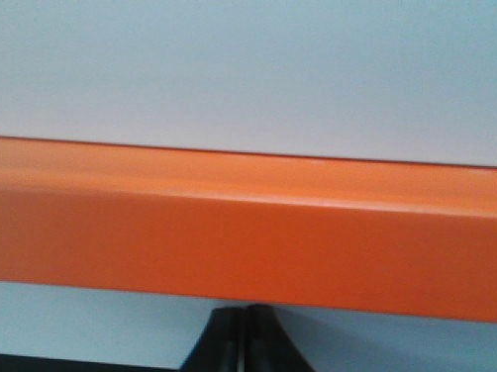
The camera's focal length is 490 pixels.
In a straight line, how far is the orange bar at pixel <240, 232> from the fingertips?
4.3 cm
